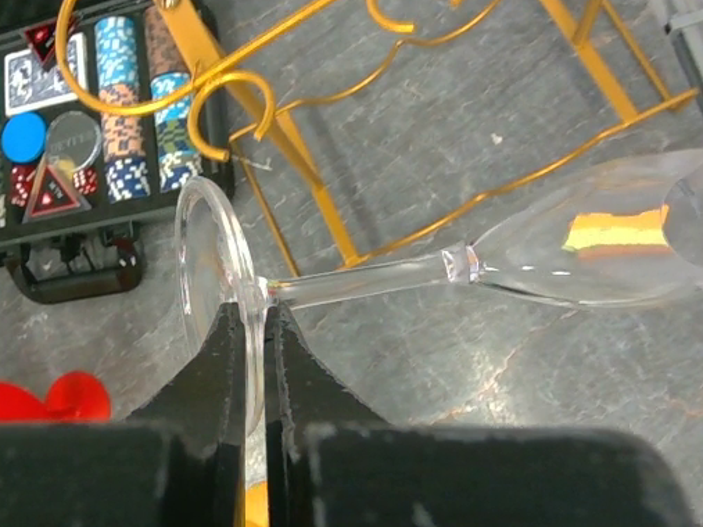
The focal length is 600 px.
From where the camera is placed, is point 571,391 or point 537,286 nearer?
point 537,286

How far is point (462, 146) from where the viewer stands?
53.7 cm

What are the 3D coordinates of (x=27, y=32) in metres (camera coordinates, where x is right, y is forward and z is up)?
(-0.319, 0.543, 0.228)

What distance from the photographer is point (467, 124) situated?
0.54 metres

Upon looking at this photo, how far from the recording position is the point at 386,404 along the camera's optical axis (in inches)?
20.59

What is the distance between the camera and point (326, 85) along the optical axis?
0.56m

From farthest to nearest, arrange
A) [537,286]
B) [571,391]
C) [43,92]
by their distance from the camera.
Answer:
[43,92] → [571,391] → [537,286]

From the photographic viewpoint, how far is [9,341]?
58.0 centimetres

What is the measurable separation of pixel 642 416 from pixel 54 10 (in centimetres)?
63.7

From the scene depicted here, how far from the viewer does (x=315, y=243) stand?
21.51 inches

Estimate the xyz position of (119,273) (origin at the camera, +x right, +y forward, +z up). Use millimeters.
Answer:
(-219, 543, -10)

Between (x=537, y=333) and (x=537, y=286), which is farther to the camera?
(x=537, y=333)

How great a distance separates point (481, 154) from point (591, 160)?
0.09m

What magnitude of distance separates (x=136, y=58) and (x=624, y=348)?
19.07 inches

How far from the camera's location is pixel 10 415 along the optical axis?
418 millimetres

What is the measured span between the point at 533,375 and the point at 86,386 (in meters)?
0.41

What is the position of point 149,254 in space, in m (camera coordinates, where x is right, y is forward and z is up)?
(-0.199, 0.568, 0.009)

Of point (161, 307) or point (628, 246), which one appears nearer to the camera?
point (628, 246)

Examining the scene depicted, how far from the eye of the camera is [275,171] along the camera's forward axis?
1.835ft

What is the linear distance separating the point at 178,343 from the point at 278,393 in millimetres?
493

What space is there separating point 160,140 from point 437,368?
1.015ft

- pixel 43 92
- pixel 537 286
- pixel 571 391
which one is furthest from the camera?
pixel 43 92

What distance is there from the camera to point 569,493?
34mm
